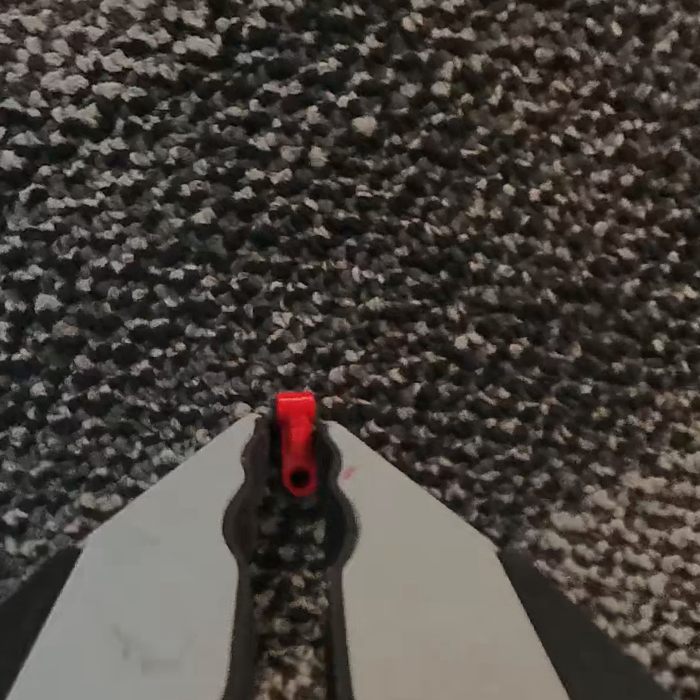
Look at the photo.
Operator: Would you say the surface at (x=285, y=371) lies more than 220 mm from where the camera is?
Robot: No.
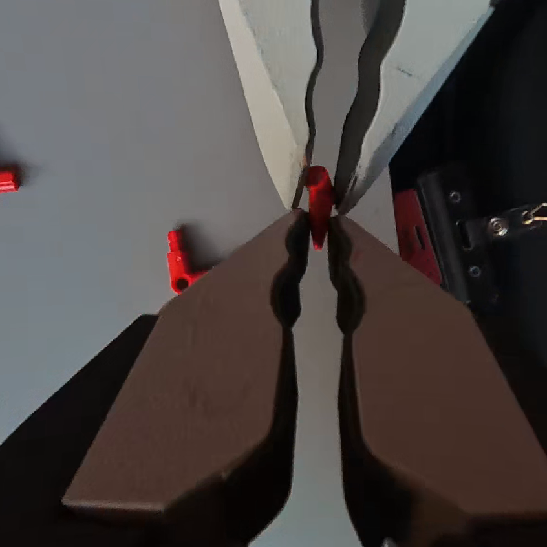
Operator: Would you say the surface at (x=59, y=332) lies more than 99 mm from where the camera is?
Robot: Yes.
